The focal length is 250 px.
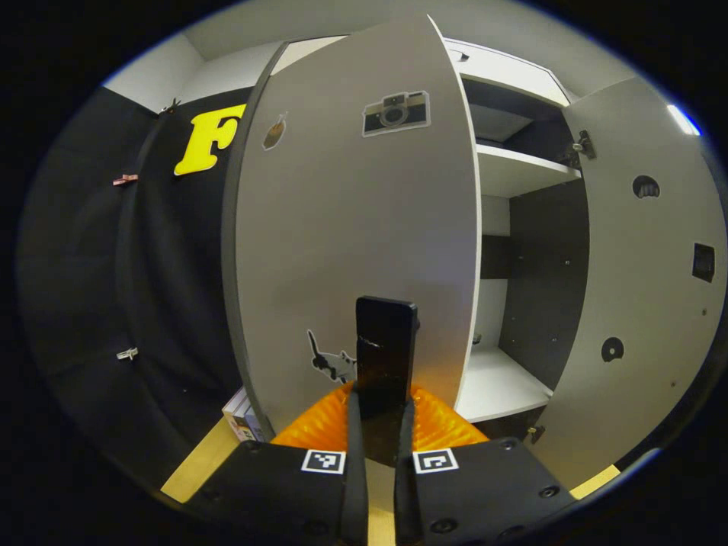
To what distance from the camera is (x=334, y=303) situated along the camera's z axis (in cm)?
18.5

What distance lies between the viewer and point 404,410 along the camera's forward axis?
0.100m

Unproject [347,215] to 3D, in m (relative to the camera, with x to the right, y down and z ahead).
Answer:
(-0.012, -0.047, 0.169)

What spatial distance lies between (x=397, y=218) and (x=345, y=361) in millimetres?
132

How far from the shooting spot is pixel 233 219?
0.246 metres

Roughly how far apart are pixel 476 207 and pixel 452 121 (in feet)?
0.229

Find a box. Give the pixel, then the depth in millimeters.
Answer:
(242,418), 393 millimeters

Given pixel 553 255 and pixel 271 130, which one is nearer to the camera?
pixel 271 130

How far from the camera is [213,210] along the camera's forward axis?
634 millimetres

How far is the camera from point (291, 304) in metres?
0.213

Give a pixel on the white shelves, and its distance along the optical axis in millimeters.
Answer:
(522, 170), 298 millimeters

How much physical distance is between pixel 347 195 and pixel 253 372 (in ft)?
0.885

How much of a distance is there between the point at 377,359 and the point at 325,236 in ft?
0.367

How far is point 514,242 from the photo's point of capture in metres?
0.500

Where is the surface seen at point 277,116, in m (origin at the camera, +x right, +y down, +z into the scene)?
(-0.097, -0.196, 0.205)

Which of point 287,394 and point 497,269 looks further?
point 497,269

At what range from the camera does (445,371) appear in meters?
0.144

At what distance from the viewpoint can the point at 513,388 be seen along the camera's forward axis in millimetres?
370

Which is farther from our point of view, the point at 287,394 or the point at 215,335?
the point at 215,335
